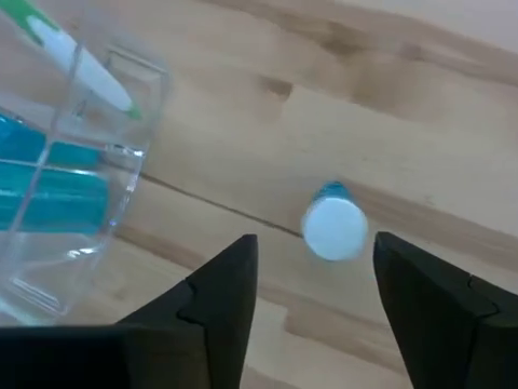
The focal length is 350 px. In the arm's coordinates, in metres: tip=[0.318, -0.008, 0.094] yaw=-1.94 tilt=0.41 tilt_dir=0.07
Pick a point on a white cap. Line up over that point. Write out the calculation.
White cap: at (332, 226)
Where the gripper would land: (327, 244)
Gap right in the picture ≈ 0.002 m
Gap up in the picture ≈ 0.006 m
Picture right, in the arm's axes = (cos(yaw), sin(yaw)) = (cos(-1.94), sin(-1.94)) = (-0.361, -0.933)
Picture up, in the arm's axes = (-sin(yaw), cos(yaw)) = (0.933, -0.361)
Move = gap right × picture right + gap up × picture up = 0.002 × (-0.361, -0.933) + 0.006 × (0.933, -0.361) = (0.005, -0.004) m
Target = tip + move = (0.318, -0.008) + (0.005, -0.004) = (0.323, -0.012) m
Length of the move = √(0.005² + (-0.004)²) = 0.006 m
Lined up to begin with (within 0.02 m)? 0.006 < 0.02, so yes
